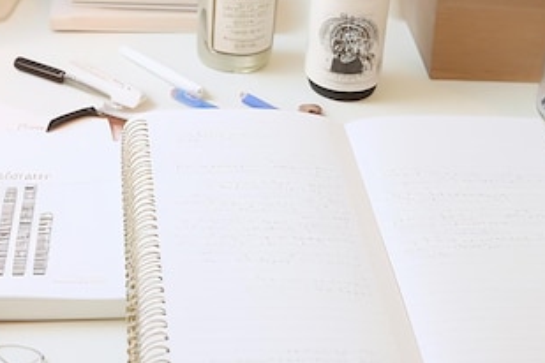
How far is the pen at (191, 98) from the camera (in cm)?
96.8
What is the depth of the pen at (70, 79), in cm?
98.8
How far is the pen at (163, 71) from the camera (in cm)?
100.3
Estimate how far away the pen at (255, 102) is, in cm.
96.5
